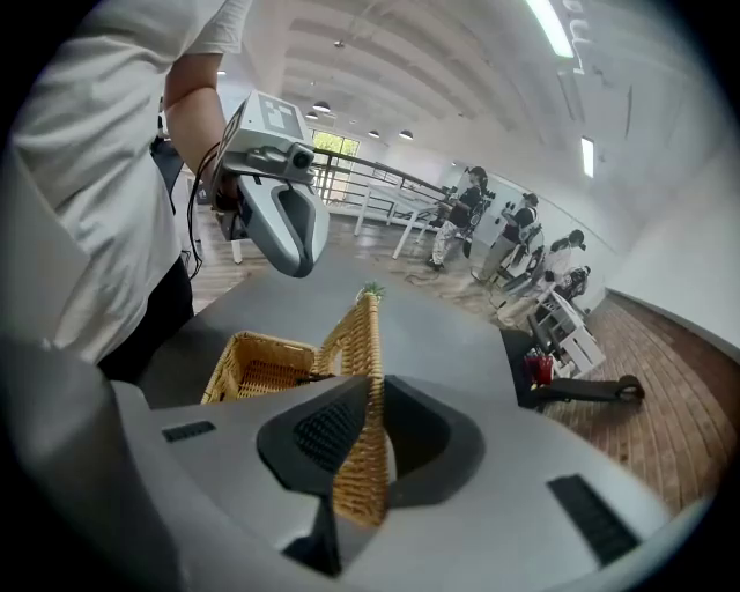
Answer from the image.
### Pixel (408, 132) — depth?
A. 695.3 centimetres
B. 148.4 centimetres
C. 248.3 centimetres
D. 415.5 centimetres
D

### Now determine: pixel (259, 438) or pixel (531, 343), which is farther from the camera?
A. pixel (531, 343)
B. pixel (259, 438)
A

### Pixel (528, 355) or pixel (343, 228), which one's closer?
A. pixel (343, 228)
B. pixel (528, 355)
B

